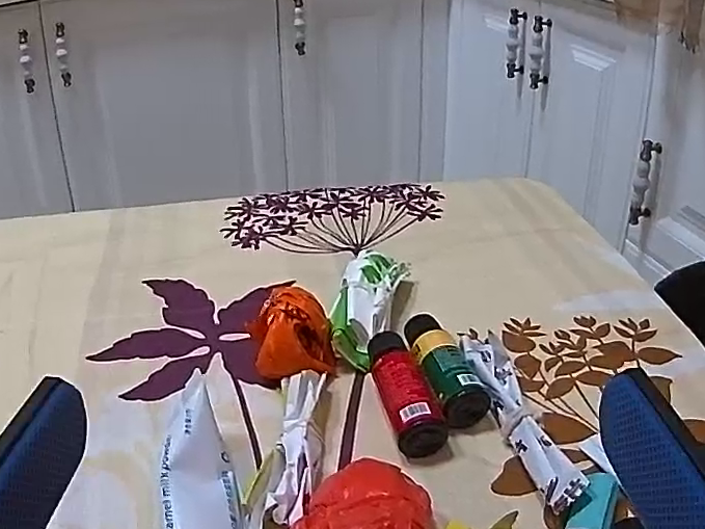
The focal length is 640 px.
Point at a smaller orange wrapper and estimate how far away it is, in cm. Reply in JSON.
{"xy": [291, 335], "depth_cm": 30.1}
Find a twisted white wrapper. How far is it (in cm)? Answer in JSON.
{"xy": [523, 422], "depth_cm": 26.5}
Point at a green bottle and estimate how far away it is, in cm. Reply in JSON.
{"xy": [446, 368], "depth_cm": 29.1}
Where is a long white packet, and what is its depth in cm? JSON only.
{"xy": [195, 507], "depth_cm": 21.8}
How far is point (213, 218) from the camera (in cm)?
48.0
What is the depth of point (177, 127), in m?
1.188
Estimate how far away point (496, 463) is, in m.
0.263
